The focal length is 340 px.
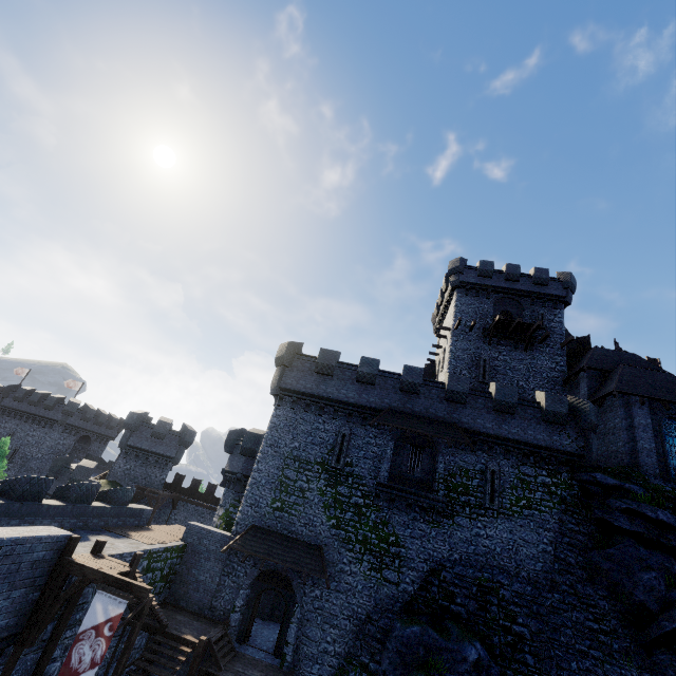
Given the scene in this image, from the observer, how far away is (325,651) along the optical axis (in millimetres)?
17281

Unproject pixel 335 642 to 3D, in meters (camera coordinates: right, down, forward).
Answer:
(-0.14, 15.69, 17.41)

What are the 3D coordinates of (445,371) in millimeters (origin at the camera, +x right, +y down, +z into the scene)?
(9540, 2961, 30078)

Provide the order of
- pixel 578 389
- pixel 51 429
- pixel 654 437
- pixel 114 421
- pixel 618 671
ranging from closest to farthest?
pixel 618 671 → pixel 654 437 → pixel 578 389 → pixel 51 429 → pixel 114 421

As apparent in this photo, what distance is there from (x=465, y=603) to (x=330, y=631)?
281 inches

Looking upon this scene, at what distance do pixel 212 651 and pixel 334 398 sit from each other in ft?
45.3

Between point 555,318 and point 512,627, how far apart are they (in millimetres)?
24498

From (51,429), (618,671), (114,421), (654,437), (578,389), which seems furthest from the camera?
(114,421)

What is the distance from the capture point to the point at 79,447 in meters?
49.3

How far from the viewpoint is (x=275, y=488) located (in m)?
21.1

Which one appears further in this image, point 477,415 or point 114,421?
point 114,421

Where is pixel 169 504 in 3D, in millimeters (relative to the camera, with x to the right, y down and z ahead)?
(-17445, 17227, 35000)

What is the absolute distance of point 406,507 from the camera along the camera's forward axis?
65.1ft

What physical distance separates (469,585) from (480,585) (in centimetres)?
57

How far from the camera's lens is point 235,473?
26578mm

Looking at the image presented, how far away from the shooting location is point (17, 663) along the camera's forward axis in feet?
35.4

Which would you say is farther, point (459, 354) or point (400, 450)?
point (459, 354)

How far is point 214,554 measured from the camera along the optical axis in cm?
1958

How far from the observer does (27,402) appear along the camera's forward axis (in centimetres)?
4531

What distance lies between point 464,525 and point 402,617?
223 inches

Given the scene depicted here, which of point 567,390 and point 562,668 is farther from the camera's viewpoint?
point 567,390

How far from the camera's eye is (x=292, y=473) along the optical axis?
70.2ft

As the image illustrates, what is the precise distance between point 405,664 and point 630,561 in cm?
1254
